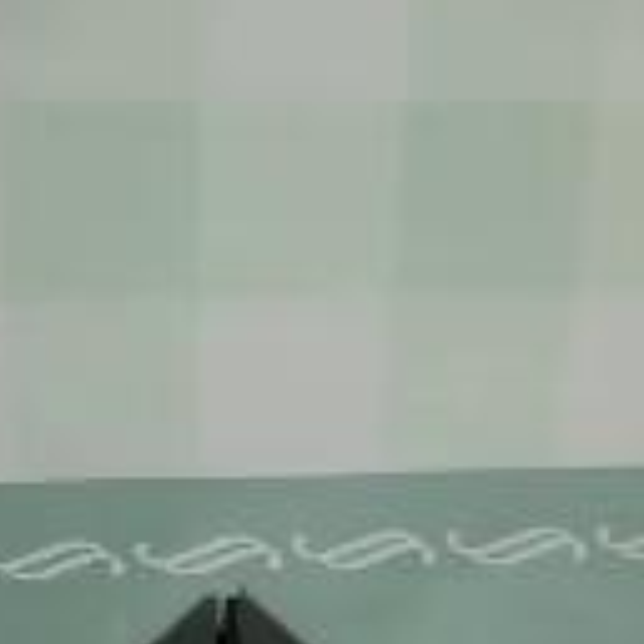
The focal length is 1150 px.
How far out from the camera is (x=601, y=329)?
273mm

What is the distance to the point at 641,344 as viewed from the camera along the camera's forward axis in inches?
10.88

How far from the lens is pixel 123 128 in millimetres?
238

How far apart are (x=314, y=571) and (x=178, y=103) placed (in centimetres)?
11.5

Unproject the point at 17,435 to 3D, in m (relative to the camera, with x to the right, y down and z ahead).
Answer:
(-0.068, 0.025, 0.253)

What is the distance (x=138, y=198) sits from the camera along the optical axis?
0.24 metres

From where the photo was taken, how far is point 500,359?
0.27m

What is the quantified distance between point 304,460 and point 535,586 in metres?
0.07

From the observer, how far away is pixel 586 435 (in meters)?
0.28

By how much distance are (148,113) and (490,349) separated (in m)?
0.09

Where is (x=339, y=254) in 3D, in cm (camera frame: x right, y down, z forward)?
(0.4, -1.5, 25.5)

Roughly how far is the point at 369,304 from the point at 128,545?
0.08 m

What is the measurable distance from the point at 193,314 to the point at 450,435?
2.66 inches

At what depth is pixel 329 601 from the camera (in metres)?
0.28

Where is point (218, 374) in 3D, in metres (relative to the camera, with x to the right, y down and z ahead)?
(-0.023, 0.012, 0.257)

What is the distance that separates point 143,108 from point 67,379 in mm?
61

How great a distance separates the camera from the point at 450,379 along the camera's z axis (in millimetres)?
268

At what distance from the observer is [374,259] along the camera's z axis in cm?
25.7
